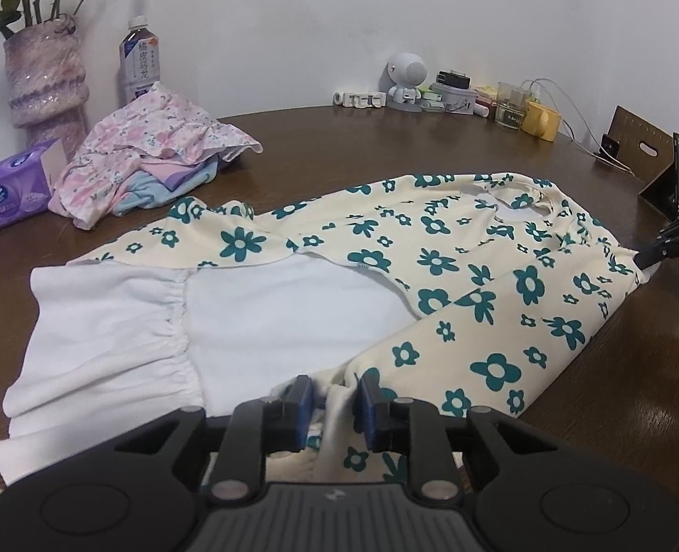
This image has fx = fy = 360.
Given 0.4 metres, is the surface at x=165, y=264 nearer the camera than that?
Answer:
Yes.
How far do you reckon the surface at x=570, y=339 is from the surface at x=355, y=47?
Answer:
Somewhere around 689 millimetres.
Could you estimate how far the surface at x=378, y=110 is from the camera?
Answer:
About 680 millimetres from the camera.
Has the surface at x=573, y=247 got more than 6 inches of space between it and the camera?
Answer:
Yes.
